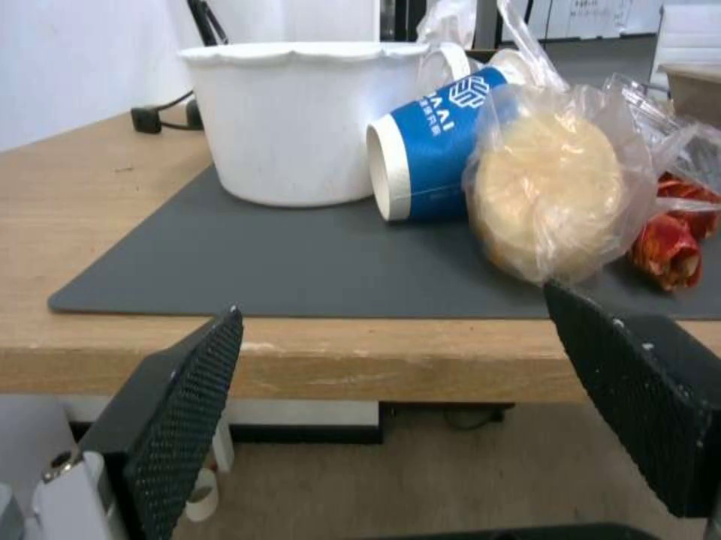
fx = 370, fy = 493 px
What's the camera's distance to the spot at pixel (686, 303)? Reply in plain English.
Close to 19.7 cm.
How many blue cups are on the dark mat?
There is one blue cup on the mat.
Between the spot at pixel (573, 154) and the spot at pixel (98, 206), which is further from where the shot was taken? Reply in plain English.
The spot at pixel (98, 206) is the farther one.
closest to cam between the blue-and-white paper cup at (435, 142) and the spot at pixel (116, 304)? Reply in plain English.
The spot at pixel (116, 304), by the look of it.
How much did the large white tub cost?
Can't tell from the photo
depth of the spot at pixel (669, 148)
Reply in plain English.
Estimated at 21.3 cm.
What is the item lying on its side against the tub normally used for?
Holding drinks
